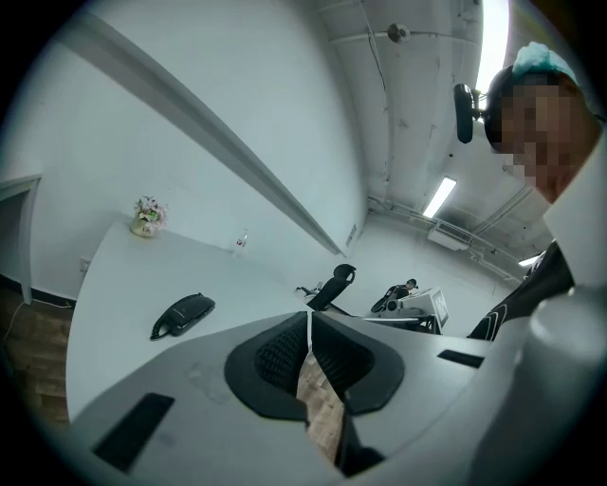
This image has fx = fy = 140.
Query: How far does the spot at pixel (395, 157) lie from the point of view of this shot? Use a full sentence.
Result: The spot at pixel (395, 157) is at a depth of 217.3 centimeters.
Query: What's farther from the viewpoint: the spot at pixel (384, 262) or the spot at pixel (273, 121)? Use a full sentence.
Result: From the camera's viewpoint, the farther of the spot at pixel (384, 262) and the spot at pixel (273, 121) is the spot at pixel (384, 262).
Query: Which sits further from the lens, the spot at pixel (234, 207) or the spot at pixel (320, 352)? Use a full sentence.
Result: Between the spot at pixel (234, 207) and the spot at pixel (320, 352), the one that lies farther from the camera is the spot at pixel (234, 207).
Query: The spot at pixel (320, 352) to the spot at pixel (384, 262), how far? Use a full sentence.
Result: Between the spot at pixel (320, 352) and the spot at pixel (384, 262), the distance is 407.6 centimeters.
Query: What's the z-distance of the spot at pixel (244, 178) from the camera? Use a full sentence.
Result: The estimated depth of the spot at pixel (244, 178) from the camera is 102.5 centimeters.
Query: What's the camera's distance to the spot at pixel (271, 176)? Use a full sentence.
Result: The spot at pixel (271, 176) appears at a camera distance of 112.8 centimeters.
